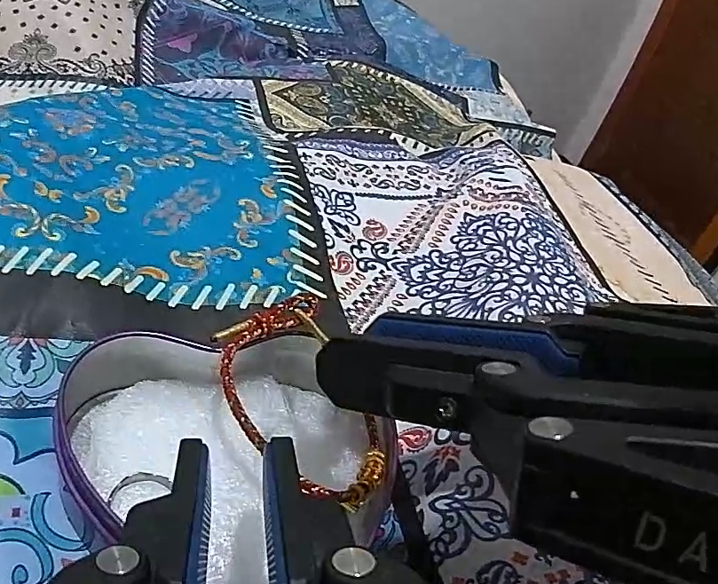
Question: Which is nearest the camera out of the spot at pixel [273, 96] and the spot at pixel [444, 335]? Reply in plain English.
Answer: The spot at pixel [444, 335], by the look of it.

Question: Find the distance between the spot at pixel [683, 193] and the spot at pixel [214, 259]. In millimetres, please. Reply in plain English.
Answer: 1983 mm or so.

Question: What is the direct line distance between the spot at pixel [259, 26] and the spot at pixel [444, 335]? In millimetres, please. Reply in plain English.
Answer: My estimate is 632 mm.

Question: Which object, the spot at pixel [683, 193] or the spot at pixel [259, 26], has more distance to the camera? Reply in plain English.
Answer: The spot at pixel [683, 193].

